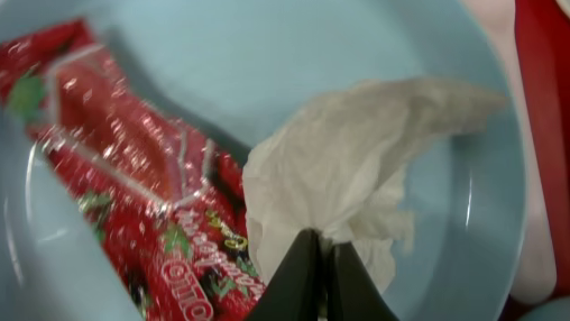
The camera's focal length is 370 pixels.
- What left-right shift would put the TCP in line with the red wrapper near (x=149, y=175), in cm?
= 5.4 to the left
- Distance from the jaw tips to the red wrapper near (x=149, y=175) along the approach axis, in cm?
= 2.2
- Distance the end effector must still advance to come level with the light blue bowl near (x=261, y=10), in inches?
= 2.7
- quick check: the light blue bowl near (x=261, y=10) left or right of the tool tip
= left
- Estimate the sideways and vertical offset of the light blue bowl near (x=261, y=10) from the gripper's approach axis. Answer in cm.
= 2.3 to the left, then 4.9 up
